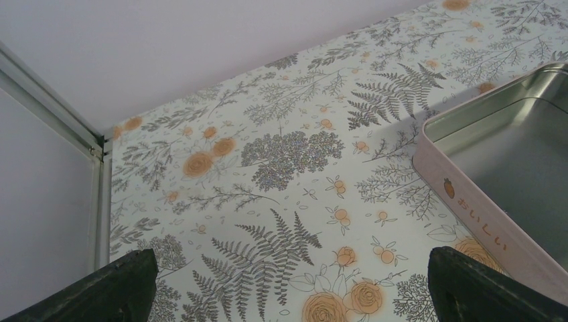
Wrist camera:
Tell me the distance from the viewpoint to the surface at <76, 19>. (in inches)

The surface at <76, 19> sits about 14.3in away.

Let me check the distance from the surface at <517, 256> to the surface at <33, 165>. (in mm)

Roughly 519mm.

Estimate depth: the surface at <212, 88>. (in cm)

The surface at <212, 88> sits about 47.3cm away.

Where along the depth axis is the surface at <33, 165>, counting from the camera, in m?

Approximately 0.357m.

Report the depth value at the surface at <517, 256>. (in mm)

It's 226mm away.

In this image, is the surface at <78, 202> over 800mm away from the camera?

nope

